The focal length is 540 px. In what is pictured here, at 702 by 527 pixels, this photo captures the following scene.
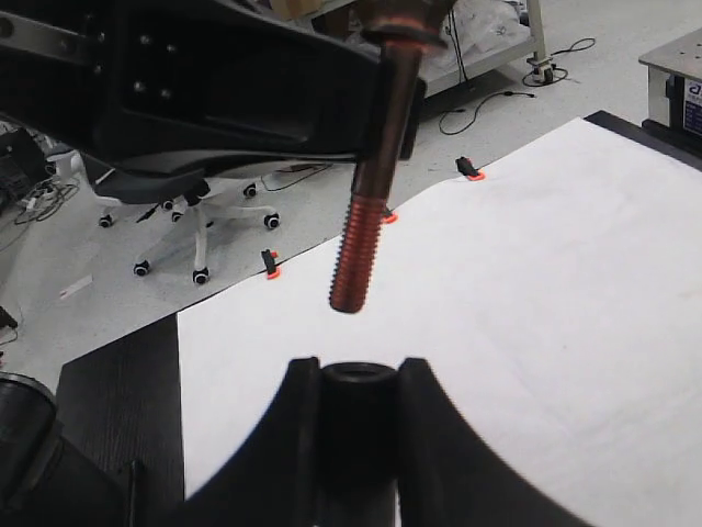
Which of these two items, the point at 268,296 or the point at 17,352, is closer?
the point at 268,296

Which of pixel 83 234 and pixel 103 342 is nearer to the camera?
pixel 103 342

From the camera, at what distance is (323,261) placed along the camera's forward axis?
2.259 ft

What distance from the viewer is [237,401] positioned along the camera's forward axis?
0.55 metres

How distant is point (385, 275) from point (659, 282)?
276mm

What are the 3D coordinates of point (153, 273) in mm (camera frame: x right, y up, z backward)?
(-939, -149, -2494)

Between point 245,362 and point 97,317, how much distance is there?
2.06 metres

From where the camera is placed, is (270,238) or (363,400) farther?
(270,238)

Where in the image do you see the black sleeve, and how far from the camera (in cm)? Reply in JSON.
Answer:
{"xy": [360, 438], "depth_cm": 10.0}

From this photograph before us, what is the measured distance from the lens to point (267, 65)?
0.11 m

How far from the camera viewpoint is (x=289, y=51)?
4.31 inches

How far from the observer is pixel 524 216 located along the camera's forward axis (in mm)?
619

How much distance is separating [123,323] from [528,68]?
7.345 ft

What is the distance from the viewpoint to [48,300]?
2667 millimetres

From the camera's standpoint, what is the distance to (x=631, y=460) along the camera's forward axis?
377 mm

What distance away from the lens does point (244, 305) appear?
0.67 m

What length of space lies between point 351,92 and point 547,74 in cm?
268.1

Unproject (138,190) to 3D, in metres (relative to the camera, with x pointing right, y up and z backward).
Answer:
(-0.850, 0.200, -2.111)
